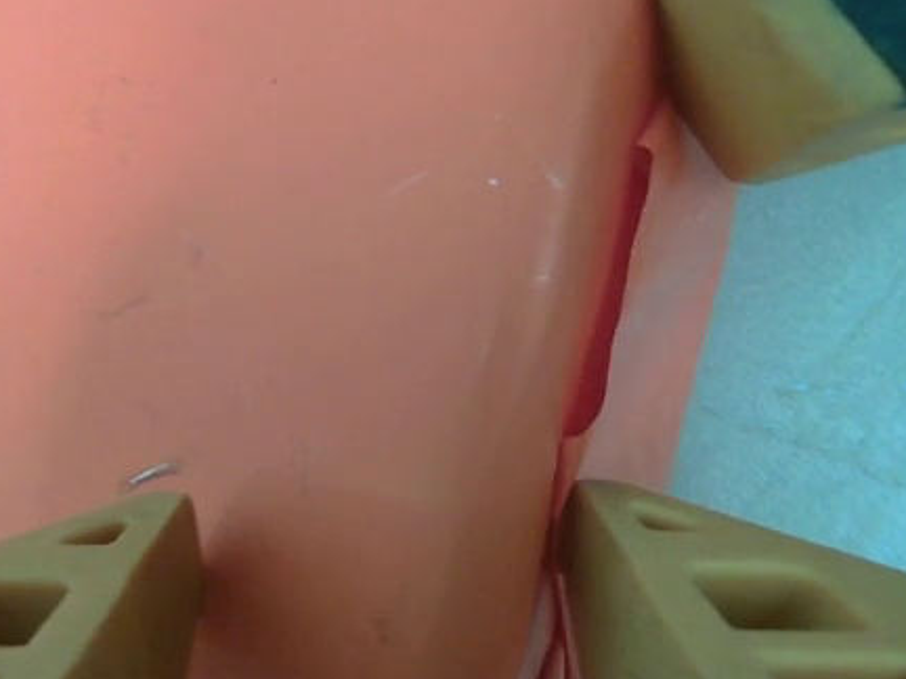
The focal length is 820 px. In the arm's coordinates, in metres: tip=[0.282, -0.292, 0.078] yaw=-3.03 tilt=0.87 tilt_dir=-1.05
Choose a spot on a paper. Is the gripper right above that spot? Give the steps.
Paper: at (231, 187)
Spot straight below the gripper: (376, 521)
Error right in the image ≈ -0.018 m
Error up in the image ≈ 0.041 m
Image right, in the arm's axes = (cos(yaw), sin(yaw)) = (cos(-3.03), sin(-3.03)) = (-0.994, -0.111)
Image up, in the arm's axes = (-sin(yaw), cos(yaw)) = (0.111, -0.994)
Move = error right × image right + error up × image up = -0.018 × (-0.994, -0.111) + 0.041 × (0.111, -0.994) = (0.022, -0.039) m
Goal = tip + move = (0.282, -0.292) + (0.022, -0.039) = (0.304, -0.331) m
Length of the move = √(0.022² + (-0.039)²) = 0.045 m
Lined up (within 0.02 m)? 0.045 ≥ 0.02, so no
